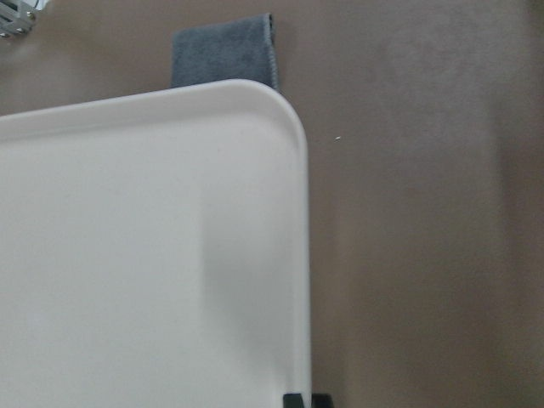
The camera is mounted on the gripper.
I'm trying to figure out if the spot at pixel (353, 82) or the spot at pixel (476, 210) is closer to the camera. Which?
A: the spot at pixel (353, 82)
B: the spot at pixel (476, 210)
B
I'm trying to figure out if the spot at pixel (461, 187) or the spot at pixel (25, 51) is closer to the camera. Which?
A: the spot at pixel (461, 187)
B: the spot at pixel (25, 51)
A
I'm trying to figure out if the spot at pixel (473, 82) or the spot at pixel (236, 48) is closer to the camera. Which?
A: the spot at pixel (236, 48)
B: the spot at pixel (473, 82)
B
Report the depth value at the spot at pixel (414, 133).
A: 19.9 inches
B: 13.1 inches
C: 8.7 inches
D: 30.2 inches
B
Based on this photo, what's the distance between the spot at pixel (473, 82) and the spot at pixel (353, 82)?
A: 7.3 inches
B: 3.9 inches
B
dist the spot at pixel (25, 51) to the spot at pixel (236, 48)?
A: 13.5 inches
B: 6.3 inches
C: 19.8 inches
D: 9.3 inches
A
